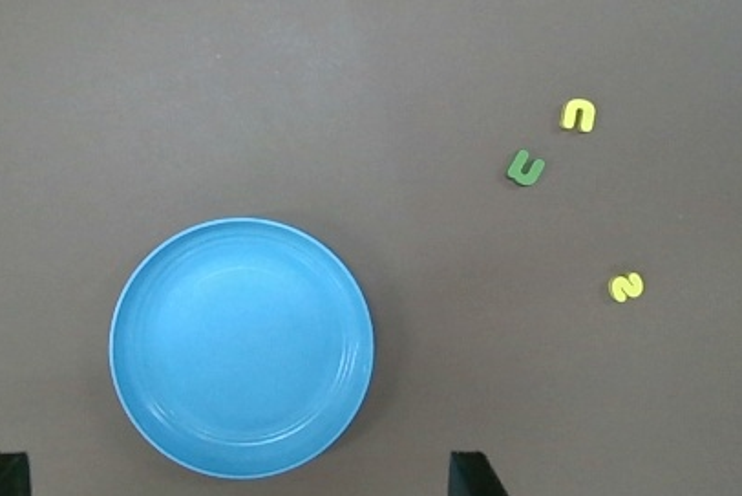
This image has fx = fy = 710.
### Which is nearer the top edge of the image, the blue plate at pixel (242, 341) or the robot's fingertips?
the blue plate at pixel (242, 341)

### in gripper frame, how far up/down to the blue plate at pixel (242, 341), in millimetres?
down: 82 mm

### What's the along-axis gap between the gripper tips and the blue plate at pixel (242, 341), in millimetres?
~380 mm

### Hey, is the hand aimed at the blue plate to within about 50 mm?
no

